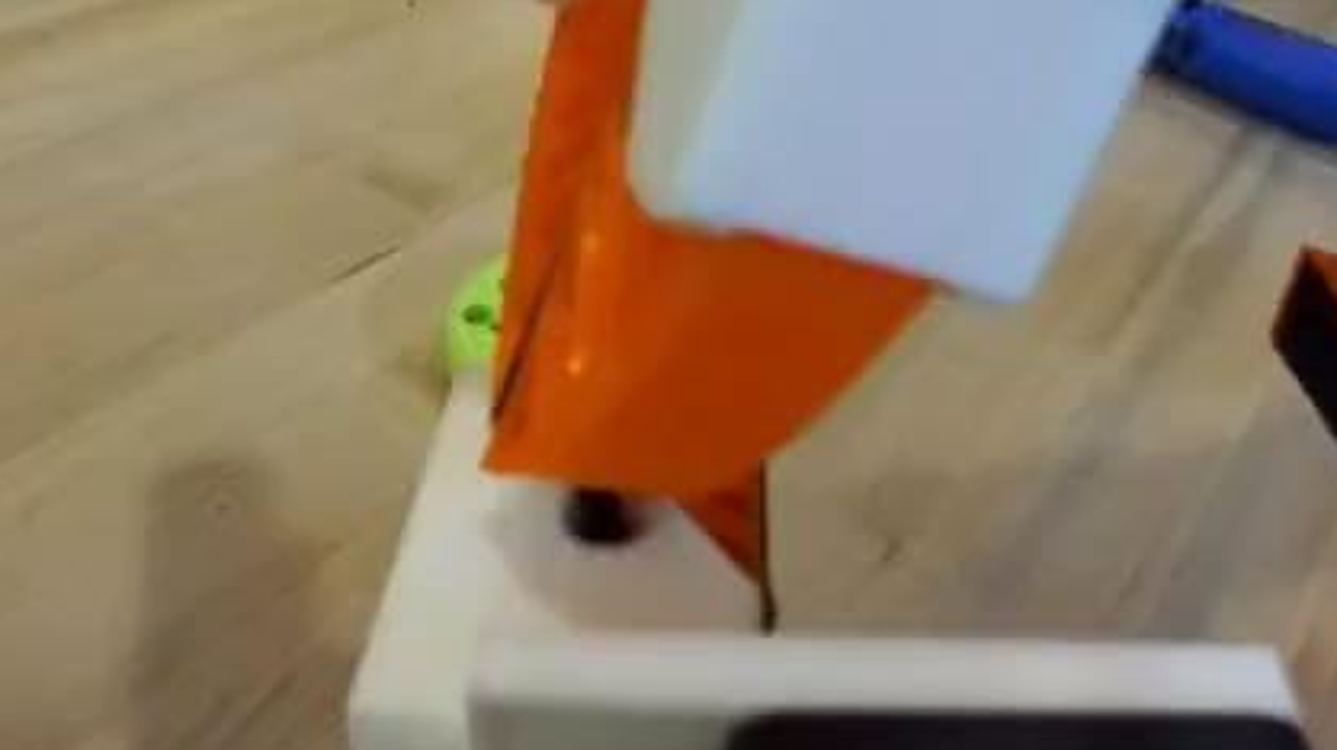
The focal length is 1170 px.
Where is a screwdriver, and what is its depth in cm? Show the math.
Position in the image: (1268, 68)
Edge pixels: (1287, 126), (1320, 42)
Size in the image = sqrt((1320 - 1287)^2 + (126 - 42)^2) = 90 px
Real size: about 4.5 cm
Distance = focal length * real size / size in the image = 1170 * 4.5 / 90 = 58.5 cm
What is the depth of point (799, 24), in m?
0.092
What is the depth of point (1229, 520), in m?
0.385
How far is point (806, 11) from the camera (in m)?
0.092
